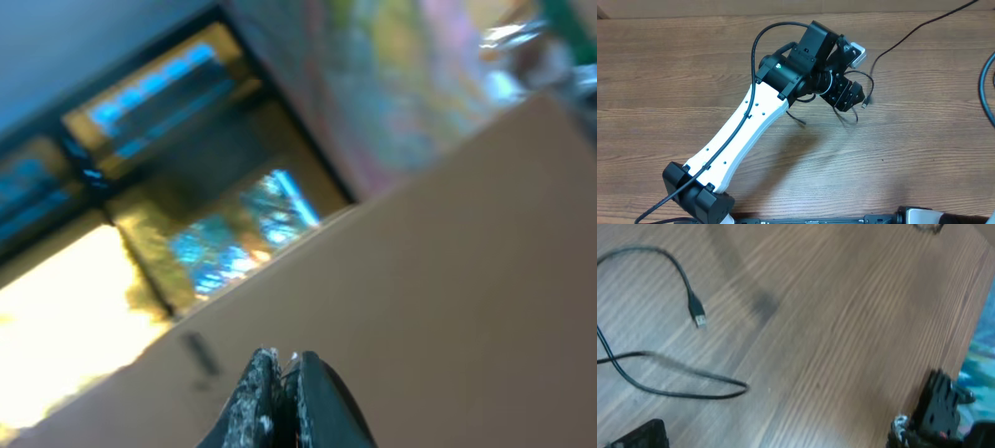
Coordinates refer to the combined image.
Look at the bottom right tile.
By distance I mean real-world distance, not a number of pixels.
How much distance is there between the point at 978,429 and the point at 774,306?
11.59 inches

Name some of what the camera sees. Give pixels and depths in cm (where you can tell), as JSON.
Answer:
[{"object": "wooden table", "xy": [850, 310], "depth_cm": 47.3}, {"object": "small metal-tipped plug", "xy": [700, 317], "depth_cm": 36.2}, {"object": "cable", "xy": [611, 357]}]

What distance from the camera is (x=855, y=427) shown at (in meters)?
0.43

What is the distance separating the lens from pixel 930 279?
0.58m

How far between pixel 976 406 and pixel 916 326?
0.96m

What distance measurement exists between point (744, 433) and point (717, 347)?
0.375 ft

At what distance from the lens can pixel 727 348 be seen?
0.37m

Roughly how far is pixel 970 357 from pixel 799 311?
0.89m

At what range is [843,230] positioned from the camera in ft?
1.67

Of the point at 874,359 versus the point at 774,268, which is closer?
the point at 774,268

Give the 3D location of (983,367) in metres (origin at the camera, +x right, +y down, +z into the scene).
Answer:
(0.679, 0.115, 1.056)

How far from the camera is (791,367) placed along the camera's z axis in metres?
0.40

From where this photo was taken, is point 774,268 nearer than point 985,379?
Yes

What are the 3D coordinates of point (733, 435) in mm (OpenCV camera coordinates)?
(-79, 125, 349)

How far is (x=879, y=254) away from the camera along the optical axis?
53.3 cm

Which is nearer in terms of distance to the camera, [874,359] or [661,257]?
[661,257]

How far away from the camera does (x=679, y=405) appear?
1.084ft

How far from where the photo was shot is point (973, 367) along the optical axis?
3.555ft
